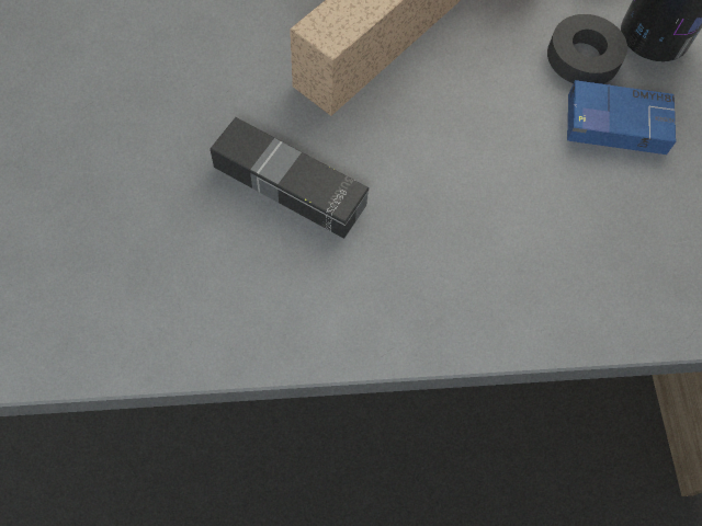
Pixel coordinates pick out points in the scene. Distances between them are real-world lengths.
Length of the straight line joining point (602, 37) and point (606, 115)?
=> 91 millimetres.
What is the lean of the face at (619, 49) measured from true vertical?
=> 90 deg.
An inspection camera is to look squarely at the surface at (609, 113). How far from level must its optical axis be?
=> 90 deg.
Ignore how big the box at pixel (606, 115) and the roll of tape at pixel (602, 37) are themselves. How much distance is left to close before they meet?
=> 12 millimetres.
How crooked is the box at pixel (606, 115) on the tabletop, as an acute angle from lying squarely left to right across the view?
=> 8 deg.
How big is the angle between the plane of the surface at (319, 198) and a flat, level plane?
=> 1 deg.
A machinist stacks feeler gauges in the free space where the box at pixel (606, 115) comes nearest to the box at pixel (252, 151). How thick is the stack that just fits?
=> 189 millimetres.
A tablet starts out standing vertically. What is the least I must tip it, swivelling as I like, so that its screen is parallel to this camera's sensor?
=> 65 deg.
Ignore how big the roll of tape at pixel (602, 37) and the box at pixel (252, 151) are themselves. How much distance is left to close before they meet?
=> 226 millimetres.
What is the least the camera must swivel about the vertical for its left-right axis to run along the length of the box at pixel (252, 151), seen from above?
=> 31 deg.
